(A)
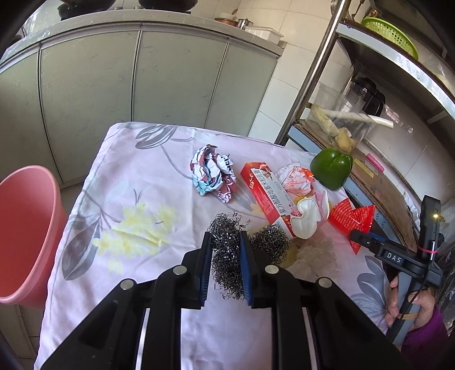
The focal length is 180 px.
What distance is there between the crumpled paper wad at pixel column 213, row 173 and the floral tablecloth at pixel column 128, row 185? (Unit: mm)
115

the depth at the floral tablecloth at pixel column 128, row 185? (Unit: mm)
207

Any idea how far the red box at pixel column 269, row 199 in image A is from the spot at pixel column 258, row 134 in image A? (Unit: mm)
974

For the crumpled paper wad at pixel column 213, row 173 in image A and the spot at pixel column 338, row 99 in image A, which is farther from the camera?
spot at pixel column 338, row 99 in image A

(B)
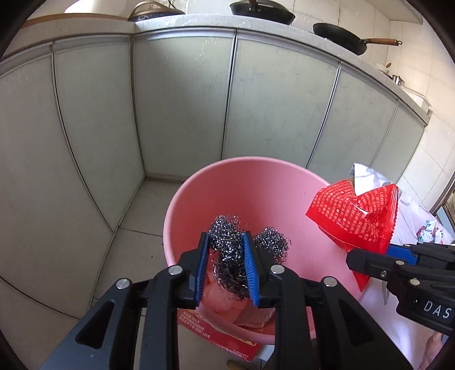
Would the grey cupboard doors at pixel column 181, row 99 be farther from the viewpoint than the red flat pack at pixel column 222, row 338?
Yes

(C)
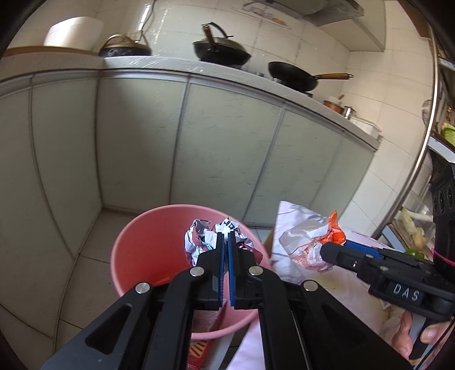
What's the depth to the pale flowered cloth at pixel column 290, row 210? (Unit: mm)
383

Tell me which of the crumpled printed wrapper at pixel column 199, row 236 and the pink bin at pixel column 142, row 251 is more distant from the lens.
pink bin

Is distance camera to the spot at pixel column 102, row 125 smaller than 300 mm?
No

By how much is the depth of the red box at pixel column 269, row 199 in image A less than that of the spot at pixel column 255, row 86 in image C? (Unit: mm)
334

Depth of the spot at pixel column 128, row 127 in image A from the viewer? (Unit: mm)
268

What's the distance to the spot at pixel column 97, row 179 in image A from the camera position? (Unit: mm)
186

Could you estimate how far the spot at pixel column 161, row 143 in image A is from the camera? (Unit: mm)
279

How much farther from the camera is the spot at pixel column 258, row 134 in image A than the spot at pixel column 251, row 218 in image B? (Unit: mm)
814

